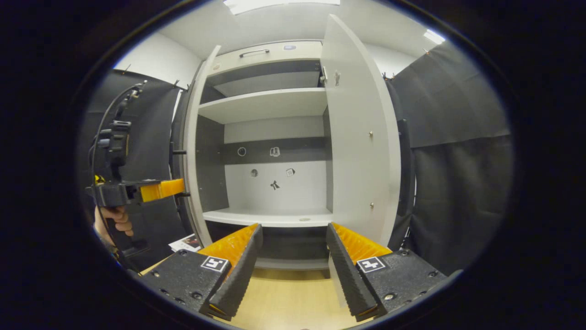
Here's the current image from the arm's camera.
Assess if the shoe cabinet at x=270, y=133 is at a larger distance from the camera than pixel x=349, y=206. True or false? True
Assess if pixel x=265, y=171 is at a larger distance from the camera than pixel x=381, y=98. True or false? True
Assess if pixel x=352, y=79 is at a larger distance from the camera than pixel x=273, y=126. True or false? False
Assess if pixel x=402, y=100 is at a larger distance from the camera than pixel x=380, y=91. True or false? True
